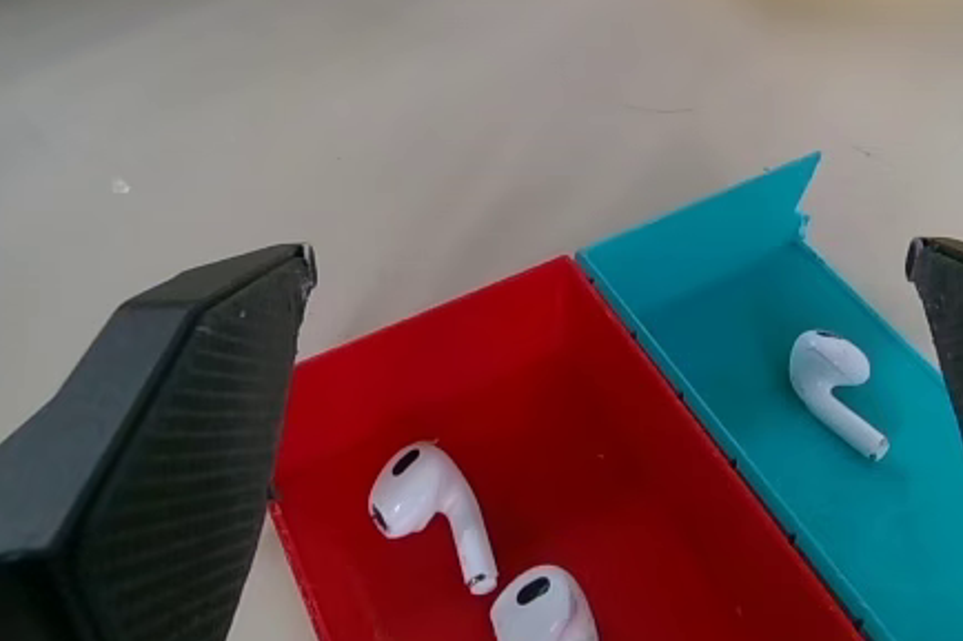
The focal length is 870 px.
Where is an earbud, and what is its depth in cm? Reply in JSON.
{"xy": [420, 486], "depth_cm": 18.5}
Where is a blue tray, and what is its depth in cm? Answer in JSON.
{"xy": [715, 282], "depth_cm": 24.2}
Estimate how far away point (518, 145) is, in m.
0.28
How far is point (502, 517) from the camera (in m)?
0.20
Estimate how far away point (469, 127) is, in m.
0.29
